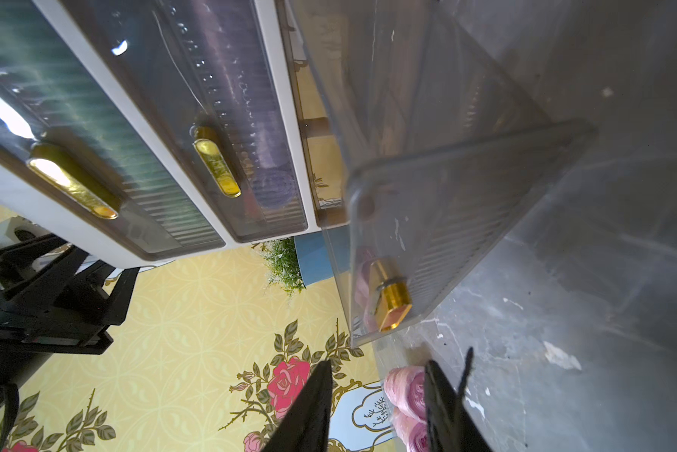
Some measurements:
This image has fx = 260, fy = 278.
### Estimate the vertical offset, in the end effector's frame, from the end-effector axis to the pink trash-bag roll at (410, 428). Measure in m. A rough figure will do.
For the arm to point straight at the pink trash-bag roll at (410, 428), its up/down shift in the gripper's own frame is 0.18 meters down.

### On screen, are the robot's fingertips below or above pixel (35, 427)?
The robot's fingertips appear above pixel (35, 427) in the shot.

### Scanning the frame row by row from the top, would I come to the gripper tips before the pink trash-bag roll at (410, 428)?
Yes.

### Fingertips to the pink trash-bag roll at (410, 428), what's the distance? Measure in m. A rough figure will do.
The gap between the jaw tips and the pink trash-bag roll at (410, 428) is about 0.20 meters.

